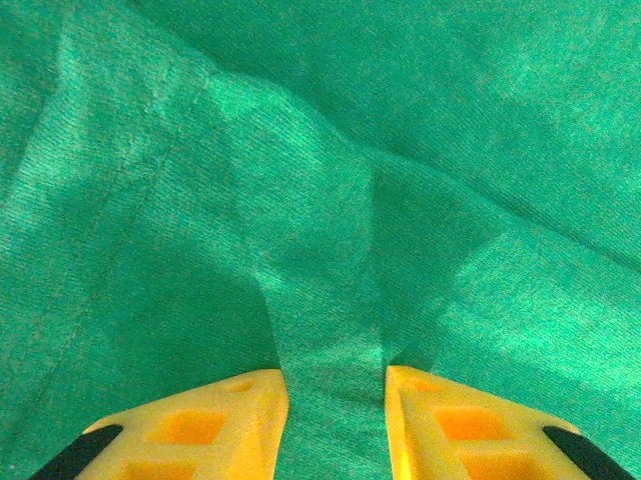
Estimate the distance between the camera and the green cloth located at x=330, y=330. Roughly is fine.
About 9 cm
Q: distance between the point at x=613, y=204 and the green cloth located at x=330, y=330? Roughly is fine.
About 7 cm
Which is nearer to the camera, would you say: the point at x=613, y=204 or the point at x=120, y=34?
The point at x=120, y=34
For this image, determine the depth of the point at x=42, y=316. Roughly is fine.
About 8 cm
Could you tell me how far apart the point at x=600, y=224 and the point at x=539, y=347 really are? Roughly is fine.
About 3 cm
